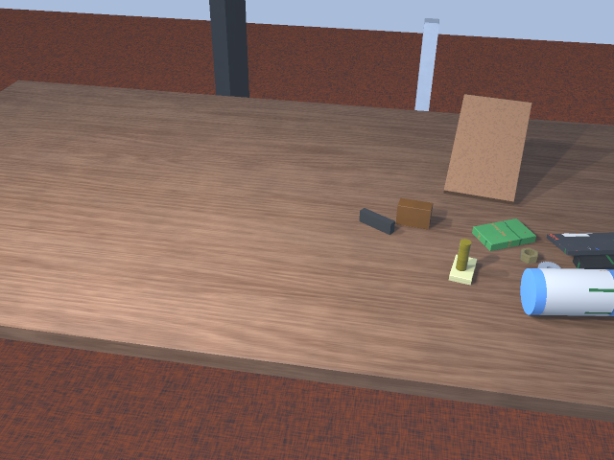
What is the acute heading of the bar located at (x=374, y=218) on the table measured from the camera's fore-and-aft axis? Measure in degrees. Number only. 49
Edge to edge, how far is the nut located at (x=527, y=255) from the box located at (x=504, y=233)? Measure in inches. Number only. 1.0
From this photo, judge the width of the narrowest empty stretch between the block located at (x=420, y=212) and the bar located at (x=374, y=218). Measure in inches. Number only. 0.9
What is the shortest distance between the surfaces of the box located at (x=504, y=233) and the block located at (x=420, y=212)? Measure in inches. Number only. 3.0
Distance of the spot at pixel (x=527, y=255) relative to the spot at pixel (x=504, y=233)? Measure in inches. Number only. 2.6
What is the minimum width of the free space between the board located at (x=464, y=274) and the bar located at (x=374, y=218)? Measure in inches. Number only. 4.8
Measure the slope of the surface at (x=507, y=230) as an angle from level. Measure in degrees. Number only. 0
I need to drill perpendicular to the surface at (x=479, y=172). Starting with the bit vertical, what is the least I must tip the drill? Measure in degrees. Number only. 40
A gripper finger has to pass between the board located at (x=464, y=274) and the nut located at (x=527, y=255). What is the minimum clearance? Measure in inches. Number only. 3.0
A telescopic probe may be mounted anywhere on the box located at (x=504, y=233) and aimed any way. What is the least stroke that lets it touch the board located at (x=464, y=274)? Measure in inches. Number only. 1.8
